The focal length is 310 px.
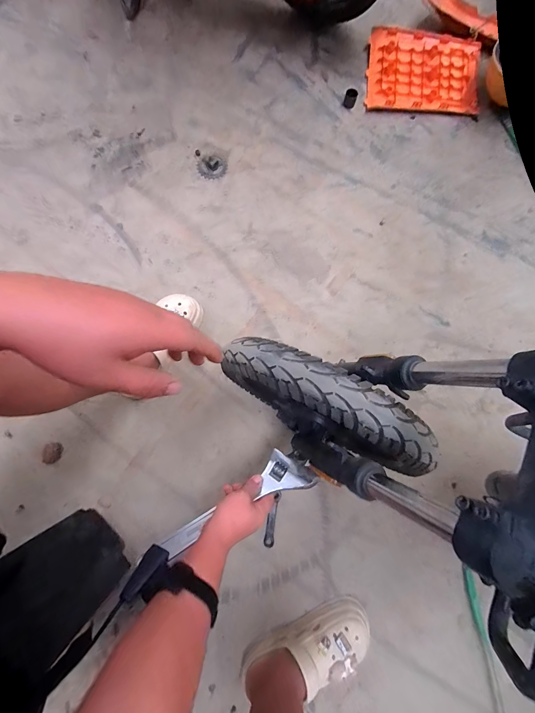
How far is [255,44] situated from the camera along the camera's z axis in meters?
0.97

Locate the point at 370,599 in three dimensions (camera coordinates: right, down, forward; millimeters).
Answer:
(226, 535, 687)

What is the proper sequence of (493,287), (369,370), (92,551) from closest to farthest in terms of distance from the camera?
(369,370), (92,551), (493,287)

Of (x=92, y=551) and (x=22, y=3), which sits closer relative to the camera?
(x=92, y=551)

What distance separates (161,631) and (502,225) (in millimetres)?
1121

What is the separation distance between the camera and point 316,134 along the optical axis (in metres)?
0.91

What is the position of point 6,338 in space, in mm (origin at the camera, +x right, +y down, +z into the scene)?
(-162, -11, 193)

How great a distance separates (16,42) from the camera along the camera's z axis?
96.8 centimetres

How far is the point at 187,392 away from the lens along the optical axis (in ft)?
2.49

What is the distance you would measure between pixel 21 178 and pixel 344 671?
1392 mm

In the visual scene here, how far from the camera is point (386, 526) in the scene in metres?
0.72

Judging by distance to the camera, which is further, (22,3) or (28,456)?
(22,3)

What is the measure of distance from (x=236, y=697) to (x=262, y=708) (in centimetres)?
25.7

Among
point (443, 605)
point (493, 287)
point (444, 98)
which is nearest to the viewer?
point (443, 605)

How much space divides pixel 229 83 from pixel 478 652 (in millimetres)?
1569

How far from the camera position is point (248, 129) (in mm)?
902

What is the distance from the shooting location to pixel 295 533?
69.3 cm

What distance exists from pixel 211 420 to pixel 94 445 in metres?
0.27

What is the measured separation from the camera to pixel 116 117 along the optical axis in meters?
0.87

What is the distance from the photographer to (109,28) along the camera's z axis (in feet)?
3.21

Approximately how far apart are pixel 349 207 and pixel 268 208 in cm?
22.1

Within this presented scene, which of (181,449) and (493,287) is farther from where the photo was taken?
(493,287)

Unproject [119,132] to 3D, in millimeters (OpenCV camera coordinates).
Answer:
(-416, -631, 879)
